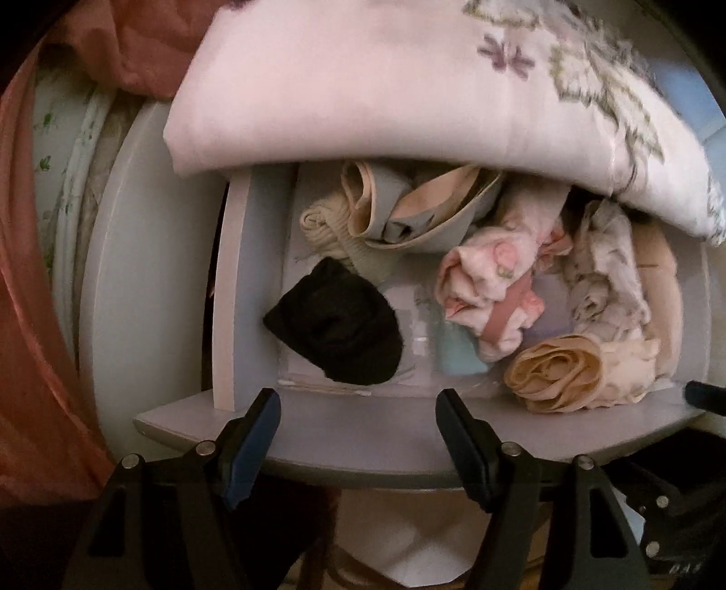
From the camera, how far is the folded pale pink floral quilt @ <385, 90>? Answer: Around 7.6 cm.
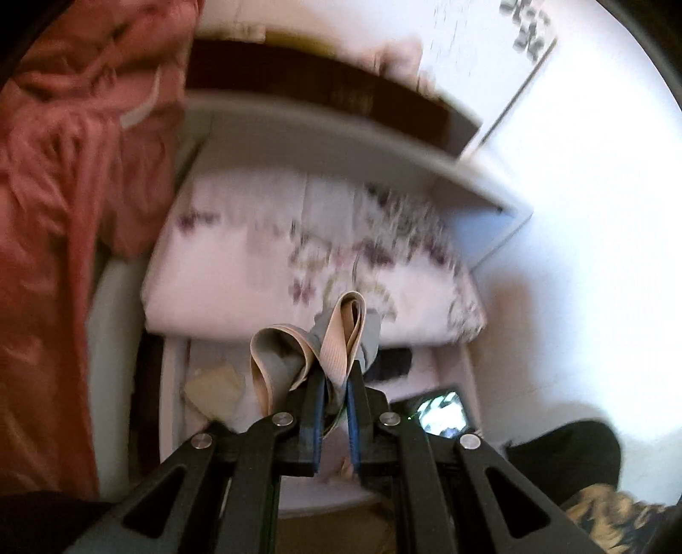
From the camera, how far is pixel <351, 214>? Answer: Around 36.9 cm.
